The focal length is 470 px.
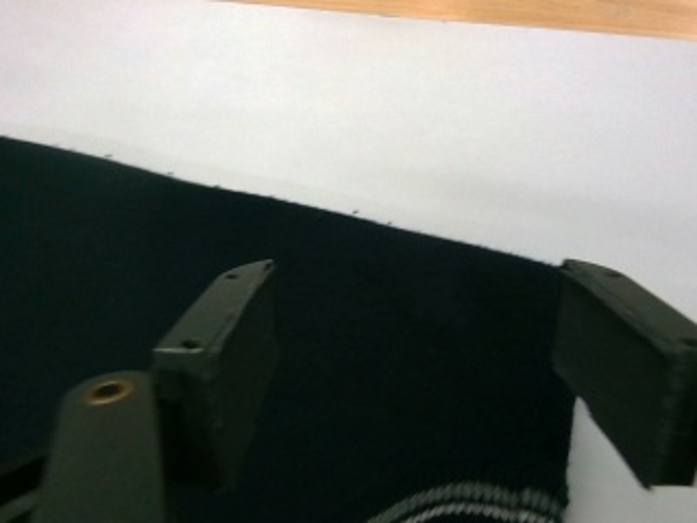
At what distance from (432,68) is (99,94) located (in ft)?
0.658

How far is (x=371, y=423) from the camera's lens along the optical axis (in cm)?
15.0

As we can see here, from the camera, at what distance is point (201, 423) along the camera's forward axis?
2.77 inches

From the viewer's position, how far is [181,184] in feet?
0.737

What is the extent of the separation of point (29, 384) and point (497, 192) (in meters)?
0.199

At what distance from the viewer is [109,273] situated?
0.669ft

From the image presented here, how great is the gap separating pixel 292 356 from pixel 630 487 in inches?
4.39

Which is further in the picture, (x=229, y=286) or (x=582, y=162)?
(x=582, y=162)

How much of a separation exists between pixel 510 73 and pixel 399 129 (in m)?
0.073

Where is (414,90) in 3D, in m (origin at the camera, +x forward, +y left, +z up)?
(0.253, -0.036, 0.092)

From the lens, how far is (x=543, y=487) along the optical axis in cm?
13.2

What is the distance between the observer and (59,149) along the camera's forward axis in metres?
0.254

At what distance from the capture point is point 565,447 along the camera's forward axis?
137 mm

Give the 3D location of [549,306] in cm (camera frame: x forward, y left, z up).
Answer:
(16.1, -7.1, -1.6)

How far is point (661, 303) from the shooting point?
7.7cm

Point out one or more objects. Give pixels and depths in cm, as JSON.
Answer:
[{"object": "cloth", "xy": [79, 271], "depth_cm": 20.7}]

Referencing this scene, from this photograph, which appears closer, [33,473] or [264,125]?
[33,473]

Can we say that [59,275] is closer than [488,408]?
No
